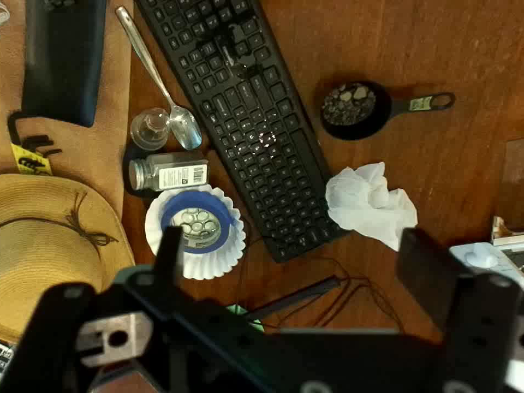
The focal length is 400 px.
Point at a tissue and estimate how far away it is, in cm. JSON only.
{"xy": [369, 210], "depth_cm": 59.0}
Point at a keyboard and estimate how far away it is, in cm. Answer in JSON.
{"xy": [214, 37], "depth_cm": 51.9}
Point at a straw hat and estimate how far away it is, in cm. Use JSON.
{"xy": [32, 235], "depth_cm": 58.4}
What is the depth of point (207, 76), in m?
0.538
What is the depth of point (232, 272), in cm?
70.5
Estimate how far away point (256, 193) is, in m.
0.606
